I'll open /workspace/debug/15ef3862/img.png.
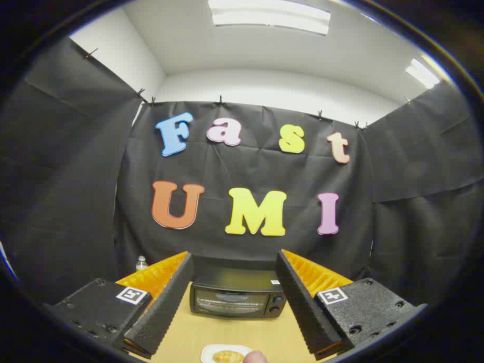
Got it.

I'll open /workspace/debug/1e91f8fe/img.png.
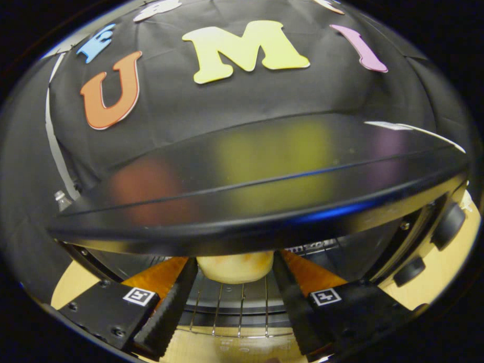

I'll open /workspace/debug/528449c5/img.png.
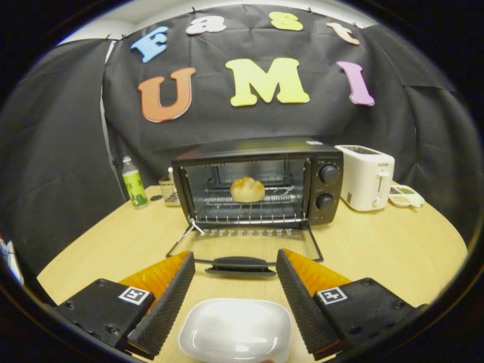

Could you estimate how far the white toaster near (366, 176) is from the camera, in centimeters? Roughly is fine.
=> I'd estimate 33 cm.
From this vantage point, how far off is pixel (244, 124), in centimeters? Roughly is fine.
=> Estimated at 67 cm.
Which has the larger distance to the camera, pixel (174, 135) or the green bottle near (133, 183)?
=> I think pixel (174, 135).
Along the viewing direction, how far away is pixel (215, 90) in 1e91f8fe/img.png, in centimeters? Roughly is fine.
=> Around 38 cm.
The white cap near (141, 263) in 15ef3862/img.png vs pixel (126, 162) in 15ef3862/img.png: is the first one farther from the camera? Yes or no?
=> no
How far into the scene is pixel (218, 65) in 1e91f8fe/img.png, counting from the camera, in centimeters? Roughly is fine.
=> Pixel (218, 65) in 1e91f8fe/img.png sits about 35 cm away.
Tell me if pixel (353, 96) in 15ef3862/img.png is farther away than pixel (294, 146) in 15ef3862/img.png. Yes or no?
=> yes
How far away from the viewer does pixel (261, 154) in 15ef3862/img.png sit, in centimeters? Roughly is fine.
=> I'd say 107 cm.
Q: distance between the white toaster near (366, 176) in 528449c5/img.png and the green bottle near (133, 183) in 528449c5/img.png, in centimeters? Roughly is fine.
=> Somewhere around 68 cm.
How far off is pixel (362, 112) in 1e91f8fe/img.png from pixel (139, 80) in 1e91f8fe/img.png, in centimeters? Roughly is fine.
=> My estimate is 72 cm.
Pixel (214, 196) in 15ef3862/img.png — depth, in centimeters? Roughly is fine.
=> It's 95 cm away.
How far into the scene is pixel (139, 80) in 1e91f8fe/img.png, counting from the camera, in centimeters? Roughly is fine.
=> Roughly 35 cm.
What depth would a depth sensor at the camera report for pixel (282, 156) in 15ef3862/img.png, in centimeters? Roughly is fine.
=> 108 cm from the camera.
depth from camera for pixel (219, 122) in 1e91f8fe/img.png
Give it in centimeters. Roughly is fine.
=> Around 41 cm.
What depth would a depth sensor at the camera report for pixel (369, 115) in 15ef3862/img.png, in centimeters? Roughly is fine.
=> That's 150 cm.
